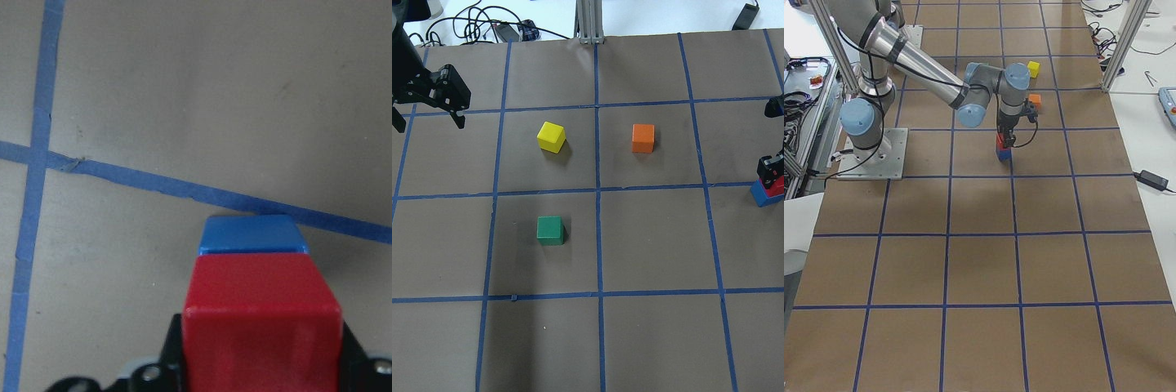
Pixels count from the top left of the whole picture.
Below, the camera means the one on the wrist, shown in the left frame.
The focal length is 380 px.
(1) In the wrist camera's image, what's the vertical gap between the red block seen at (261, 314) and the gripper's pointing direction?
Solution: 0.9 inches up
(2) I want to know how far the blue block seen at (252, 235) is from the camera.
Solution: about 7.1 inches
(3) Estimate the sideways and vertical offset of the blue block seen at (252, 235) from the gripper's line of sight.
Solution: 0.0 inches to the left, 1.4 inches up
